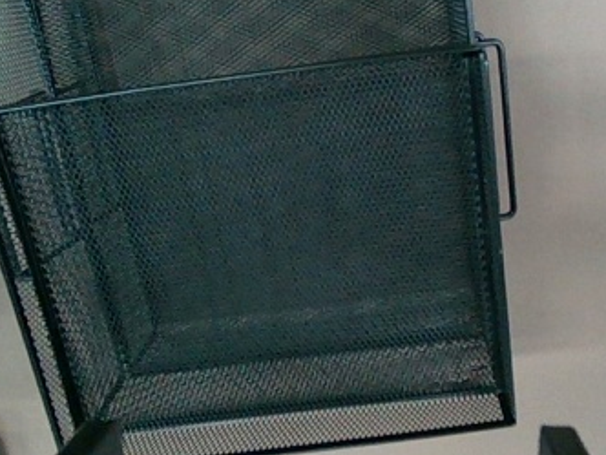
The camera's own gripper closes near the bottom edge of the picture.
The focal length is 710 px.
Which way should you move, and how far in each direction, so you point directly at the basket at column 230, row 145? (in m) Digits only. Count right and up as positive. Answer: (-0.09, 0.05)
how far forward must the claw go to be level with the basket
(in m) Digits only. Answer: 0.32
